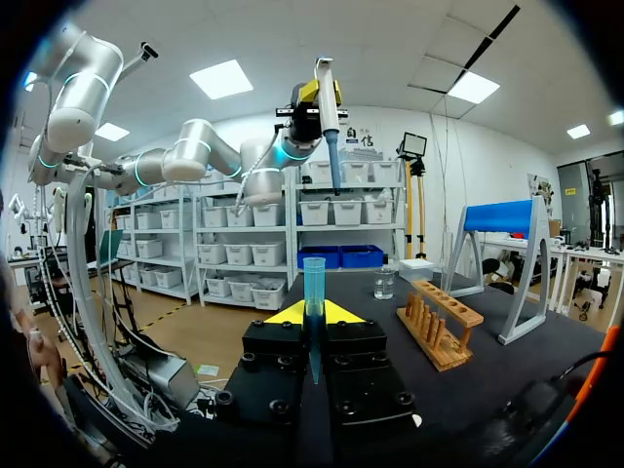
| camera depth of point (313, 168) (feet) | 6.6 |
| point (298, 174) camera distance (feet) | 7.4 |
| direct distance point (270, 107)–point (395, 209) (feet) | 7.2 |
